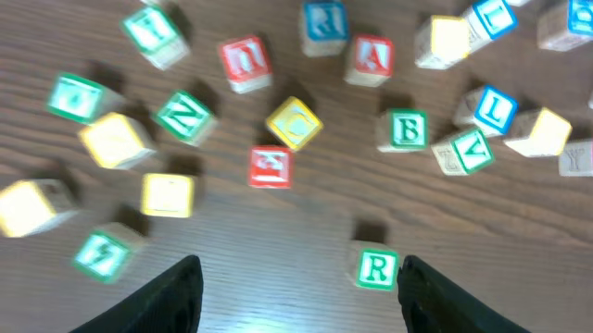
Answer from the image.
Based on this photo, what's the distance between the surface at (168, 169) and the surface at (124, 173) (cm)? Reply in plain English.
Estimated: 3.4 cm.
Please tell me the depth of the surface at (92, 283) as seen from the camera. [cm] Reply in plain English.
Roughly 23.6 cm.
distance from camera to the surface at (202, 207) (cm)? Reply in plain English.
The surface at (202, 207) sits about 24.7 cm away.
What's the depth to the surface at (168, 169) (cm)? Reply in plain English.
Estimated at 24.4 cm.
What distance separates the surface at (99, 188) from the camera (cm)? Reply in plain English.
Maybe 23.8 cm.
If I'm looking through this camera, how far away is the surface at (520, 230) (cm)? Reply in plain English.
It's about 27.6 cm away.
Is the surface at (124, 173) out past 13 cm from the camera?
Yes
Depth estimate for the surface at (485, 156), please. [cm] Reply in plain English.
Looks like 24.2 cm.
